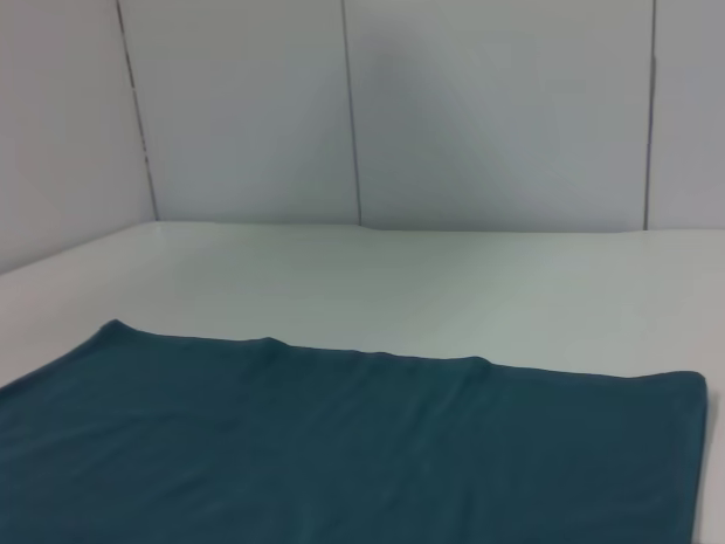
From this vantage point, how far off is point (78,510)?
about 42.2 cm
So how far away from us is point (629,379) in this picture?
about 51.6 cm
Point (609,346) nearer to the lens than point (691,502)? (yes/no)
no
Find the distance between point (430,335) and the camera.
about 63.2 cm
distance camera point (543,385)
about 52.1 cm
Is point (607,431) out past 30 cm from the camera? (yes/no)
yes
